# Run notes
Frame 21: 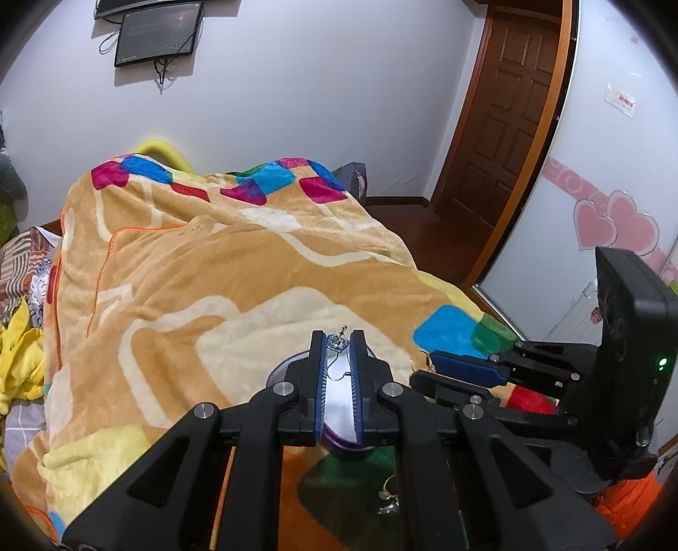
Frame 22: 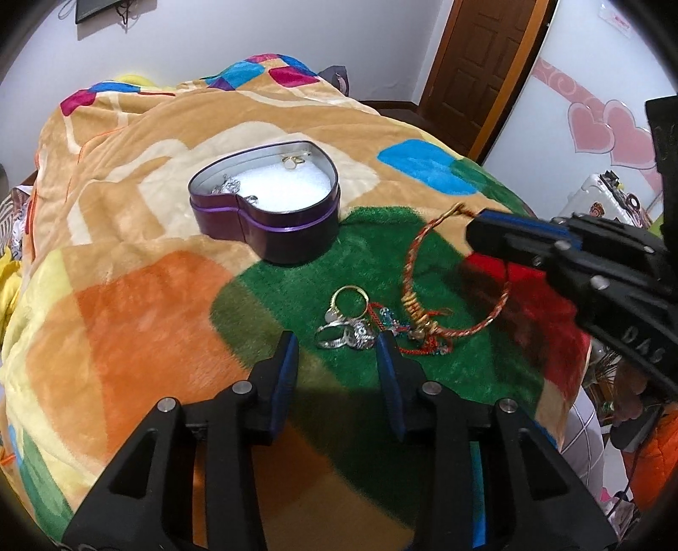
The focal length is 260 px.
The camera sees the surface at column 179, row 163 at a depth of 7.8 inches.
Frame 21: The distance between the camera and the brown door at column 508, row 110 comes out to 50.5 inches.
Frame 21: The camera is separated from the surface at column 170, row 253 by 11.4 inches.
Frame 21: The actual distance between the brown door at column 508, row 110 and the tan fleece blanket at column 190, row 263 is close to 80.5 inches.
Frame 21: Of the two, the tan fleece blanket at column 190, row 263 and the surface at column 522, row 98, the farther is the surface at column 522, row 98.
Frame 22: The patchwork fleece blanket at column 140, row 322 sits 3.9 inches from the camera.
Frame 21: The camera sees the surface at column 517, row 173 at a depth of 54.5 inches.
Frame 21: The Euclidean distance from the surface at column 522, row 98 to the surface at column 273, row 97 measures 64.0 inches.
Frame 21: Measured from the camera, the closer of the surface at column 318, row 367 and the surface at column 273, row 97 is the surface at column 318, row 367.
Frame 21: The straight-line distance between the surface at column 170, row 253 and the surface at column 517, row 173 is 75.6 inches.
